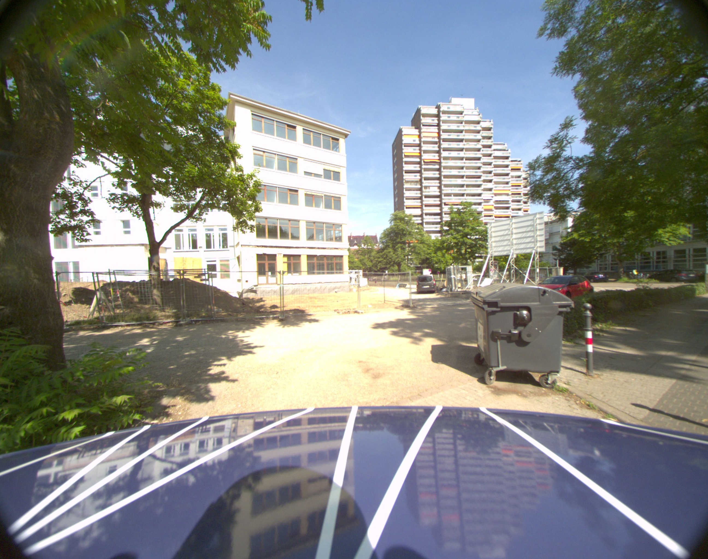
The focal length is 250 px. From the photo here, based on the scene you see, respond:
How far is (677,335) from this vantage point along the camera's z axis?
5.64 m

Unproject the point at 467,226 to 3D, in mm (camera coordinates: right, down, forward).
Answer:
(13938, -6942, 30982)

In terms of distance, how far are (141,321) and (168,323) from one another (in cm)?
118

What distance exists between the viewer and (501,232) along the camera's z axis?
80.8ft

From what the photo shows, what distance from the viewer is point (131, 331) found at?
875 cm

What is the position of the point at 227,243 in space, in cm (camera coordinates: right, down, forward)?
(-1623, -488, 3167)

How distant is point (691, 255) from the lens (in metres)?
34.8

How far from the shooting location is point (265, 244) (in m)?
27.9

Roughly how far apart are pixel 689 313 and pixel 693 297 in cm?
852

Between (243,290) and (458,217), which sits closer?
(243,290)

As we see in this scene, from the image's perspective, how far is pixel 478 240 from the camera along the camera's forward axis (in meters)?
30.3

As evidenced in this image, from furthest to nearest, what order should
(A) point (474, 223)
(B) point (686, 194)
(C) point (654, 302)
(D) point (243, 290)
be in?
(A) point (474, 223) → (D) point (243, 290) → (C) point (654, 302) → (B) point (686, 194)

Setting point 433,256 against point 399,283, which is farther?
point 433,256

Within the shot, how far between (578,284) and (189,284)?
21.8m

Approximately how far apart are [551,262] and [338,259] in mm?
46378

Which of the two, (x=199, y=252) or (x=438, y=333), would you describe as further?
(x=199, y=252)

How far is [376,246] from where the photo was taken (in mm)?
52009

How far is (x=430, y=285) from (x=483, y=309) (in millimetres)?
19798

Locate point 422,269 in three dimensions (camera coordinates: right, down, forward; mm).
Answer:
(21075, -4069, 78637)

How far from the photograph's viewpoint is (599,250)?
118 feet

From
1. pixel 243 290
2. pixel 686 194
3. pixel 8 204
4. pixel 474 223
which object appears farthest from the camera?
pixel 474 223

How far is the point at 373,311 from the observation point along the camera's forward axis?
42.5 feet

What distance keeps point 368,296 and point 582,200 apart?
17.6 metres
